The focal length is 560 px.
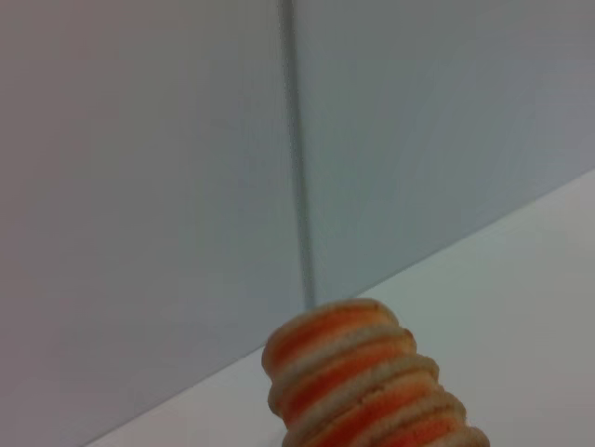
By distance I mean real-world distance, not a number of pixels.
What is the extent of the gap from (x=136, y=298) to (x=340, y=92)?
16.3cm

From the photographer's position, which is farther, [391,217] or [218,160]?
[391,217]

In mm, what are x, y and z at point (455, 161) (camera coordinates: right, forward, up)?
(120, 415, 47)

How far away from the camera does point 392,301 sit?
43.2cm

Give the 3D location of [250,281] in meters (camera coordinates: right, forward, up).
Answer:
(-0.026, 0.364, -0.036)

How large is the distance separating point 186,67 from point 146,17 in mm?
29

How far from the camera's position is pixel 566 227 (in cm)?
47.8

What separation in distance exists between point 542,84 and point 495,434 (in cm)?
24.9

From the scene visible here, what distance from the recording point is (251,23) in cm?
26.9

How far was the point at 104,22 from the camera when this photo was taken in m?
0.233

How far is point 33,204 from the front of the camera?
258 millimetres

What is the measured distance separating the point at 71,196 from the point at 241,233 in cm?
10.3

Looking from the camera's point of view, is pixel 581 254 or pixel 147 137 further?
pixel 581 254

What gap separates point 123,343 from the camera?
331mm

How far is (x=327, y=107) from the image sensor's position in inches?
12.67

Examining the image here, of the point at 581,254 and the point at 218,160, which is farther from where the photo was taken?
the point at 581,254

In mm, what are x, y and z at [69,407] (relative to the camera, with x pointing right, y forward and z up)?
(-130, 334, -106)

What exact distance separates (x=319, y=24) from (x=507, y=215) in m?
0.283

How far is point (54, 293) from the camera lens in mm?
288

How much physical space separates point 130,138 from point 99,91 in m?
0.027

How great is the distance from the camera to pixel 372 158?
0.366 meters
